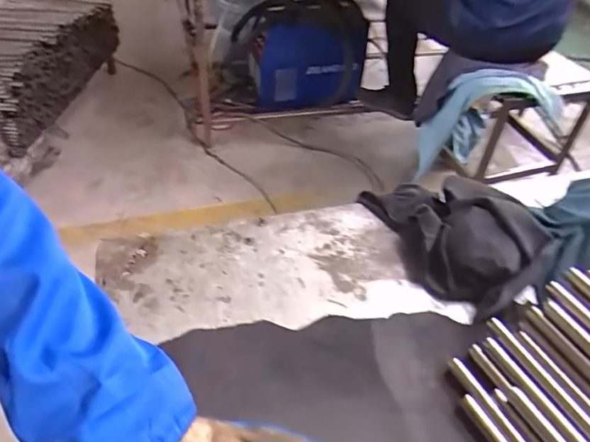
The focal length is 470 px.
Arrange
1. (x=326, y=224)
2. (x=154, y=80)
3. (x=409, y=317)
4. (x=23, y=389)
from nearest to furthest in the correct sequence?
(x=23, y=389) → (x=409, y=317) → (x=326, y=224) → (x=154, y=80)

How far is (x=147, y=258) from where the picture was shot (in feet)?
1.668

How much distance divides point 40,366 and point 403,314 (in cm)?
32.7

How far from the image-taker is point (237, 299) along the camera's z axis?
47.1 cm

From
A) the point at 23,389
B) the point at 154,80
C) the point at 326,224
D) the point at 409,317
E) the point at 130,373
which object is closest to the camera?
the point at 23,389

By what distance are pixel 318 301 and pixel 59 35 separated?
1.531m

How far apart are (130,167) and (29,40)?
0.528 metres

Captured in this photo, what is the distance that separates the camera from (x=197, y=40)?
2215mm

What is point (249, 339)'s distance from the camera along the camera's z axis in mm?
435

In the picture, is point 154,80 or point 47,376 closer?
point 47,376

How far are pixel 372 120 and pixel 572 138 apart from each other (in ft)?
2.419

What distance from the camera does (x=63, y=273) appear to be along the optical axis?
339mm

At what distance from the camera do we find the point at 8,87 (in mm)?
1384

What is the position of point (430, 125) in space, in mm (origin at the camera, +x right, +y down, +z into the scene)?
(520, -365, 1788)

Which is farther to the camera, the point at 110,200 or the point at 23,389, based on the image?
the point at 110,200

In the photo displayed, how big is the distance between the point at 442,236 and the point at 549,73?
1292 mm

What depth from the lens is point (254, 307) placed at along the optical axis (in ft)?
1.533

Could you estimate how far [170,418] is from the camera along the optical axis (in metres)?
0.321

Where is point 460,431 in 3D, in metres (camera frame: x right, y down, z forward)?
(0.139, 0.177, 0.392)

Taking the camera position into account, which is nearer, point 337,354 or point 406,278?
point 337,354

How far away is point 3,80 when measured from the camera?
1.367m

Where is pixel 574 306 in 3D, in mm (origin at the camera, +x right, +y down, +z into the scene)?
(268, 82, 447)

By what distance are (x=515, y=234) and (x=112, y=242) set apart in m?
0.451
